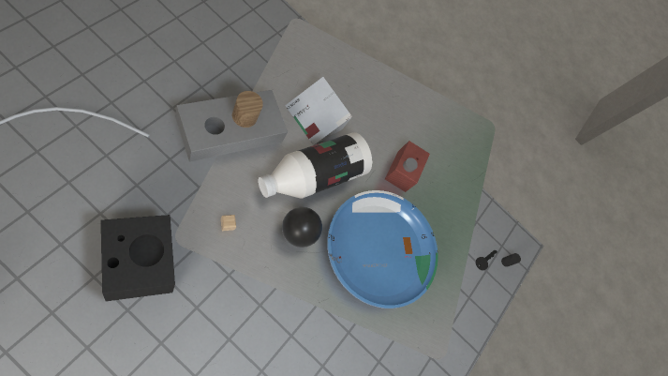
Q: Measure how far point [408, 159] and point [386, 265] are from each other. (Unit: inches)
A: approx. 6.5 inches
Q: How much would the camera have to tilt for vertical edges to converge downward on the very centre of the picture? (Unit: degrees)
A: approx. 29°
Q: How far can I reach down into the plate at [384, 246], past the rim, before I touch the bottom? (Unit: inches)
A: approx. 0.7 inches
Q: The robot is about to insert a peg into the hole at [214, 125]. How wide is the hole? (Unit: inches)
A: approx. 1.1 inches
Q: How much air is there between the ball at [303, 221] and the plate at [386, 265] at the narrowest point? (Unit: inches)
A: approx. 0.5 inches
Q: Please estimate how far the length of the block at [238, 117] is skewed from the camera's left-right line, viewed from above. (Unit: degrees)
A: approx. 22°
